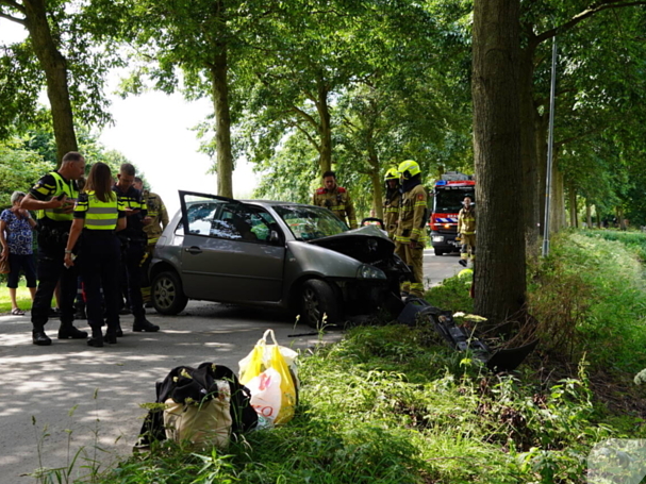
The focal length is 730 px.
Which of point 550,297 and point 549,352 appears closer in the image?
point 549,352

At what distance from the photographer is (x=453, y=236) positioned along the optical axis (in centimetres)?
3063

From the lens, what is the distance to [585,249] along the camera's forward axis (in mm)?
25363

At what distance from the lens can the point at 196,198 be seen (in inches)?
395

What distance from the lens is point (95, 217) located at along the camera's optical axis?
767 cm

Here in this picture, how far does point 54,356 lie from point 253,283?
9.58ft

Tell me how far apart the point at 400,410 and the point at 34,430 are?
7.84ft

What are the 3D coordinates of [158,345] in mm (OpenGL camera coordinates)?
(-1798, -1124, -7833)

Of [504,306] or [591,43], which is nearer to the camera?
[504,306]

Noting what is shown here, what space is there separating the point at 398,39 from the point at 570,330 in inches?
416

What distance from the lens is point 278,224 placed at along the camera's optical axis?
368 inches

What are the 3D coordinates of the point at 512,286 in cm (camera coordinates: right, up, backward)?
(181, -43, -709)

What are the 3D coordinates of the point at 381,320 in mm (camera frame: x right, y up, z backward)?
(666, -905, -8395)

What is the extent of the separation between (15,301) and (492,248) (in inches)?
328

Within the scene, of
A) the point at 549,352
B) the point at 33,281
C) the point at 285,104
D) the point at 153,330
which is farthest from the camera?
the point at 285,104

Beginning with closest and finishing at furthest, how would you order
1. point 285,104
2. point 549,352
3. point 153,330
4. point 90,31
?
point 549,352
point 153,330
point 90,31
point 285,104

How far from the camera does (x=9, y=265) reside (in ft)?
36.5

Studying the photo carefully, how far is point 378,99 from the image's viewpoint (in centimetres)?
2858

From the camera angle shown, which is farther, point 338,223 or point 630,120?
point 630,120

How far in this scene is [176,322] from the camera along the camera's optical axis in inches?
382

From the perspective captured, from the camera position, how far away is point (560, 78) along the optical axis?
21043 mm

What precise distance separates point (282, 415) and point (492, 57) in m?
4.22

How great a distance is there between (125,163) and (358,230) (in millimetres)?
3235
